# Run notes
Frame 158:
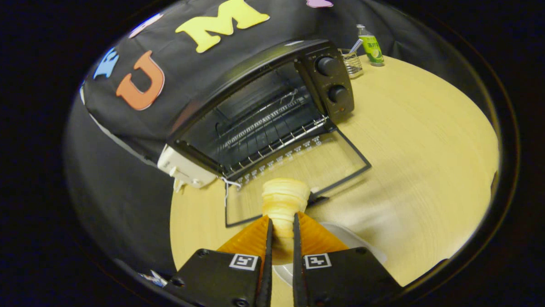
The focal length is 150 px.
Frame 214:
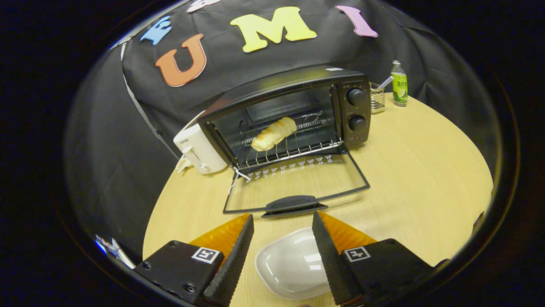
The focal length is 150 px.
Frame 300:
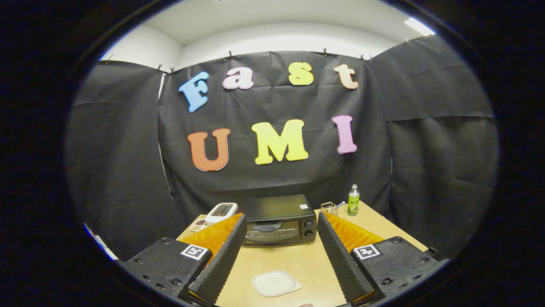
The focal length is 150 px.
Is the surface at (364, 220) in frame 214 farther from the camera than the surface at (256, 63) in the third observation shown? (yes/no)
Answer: No.
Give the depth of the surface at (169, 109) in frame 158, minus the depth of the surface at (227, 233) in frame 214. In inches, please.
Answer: 17.2in.
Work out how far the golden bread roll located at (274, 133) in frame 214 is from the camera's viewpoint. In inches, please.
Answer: Roughly 11.9in.
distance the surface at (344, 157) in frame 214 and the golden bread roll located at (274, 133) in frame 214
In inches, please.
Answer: Roughly 6.4in.
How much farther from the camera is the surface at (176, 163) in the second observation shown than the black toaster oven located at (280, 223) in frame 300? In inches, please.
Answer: 13.0in.
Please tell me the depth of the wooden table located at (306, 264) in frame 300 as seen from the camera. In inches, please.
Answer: Roughly 14.9in.
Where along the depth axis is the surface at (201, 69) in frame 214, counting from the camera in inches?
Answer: Roughly 21.1in.
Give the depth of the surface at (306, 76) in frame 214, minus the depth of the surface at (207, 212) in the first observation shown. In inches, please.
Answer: -3.0in.
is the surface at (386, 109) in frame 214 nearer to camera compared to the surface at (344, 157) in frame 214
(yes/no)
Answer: No.
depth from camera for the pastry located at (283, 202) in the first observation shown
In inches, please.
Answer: Roughly 5.5in.
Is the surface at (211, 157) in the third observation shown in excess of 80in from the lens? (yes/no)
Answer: No.
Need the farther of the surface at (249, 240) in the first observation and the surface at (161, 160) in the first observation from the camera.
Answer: The surface at (161, 160) in the first observation.
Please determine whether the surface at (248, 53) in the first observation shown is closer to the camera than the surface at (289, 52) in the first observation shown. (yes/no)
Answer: No.
